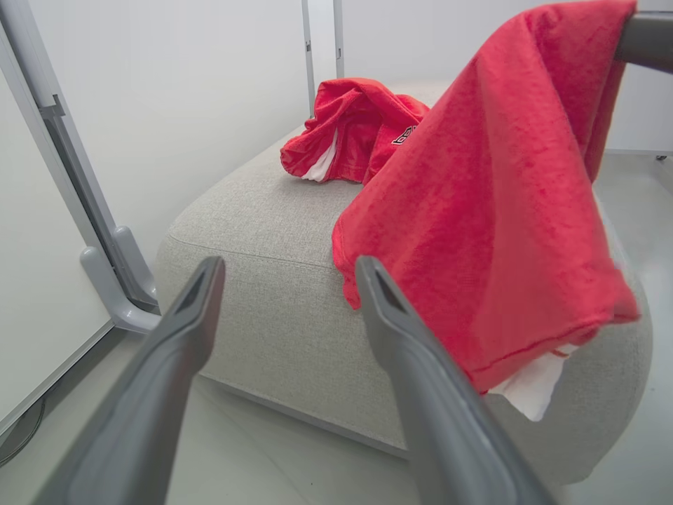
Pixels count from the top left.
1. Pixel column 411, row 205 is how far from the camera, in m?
0.226 meters
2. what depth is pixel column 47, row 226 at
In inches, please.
20.2 inches
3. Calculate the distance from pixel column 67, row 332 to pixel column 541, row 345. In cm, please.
72.1 centimeters
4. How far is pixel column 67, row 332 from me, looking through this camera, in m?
0.572 meters
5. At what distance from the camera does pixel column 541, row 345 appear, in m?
0.150 meters
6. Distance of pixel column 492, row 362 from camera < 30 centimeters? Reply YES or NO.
YES
